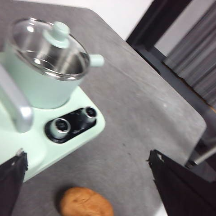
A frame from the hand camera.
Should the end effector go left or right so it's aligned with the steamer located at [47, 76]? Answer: left
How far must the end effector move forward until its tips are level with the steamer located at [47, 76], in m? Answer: around 0.22 metres
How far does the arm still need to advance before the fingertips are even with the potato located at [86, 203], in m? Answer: around 0.16 metres
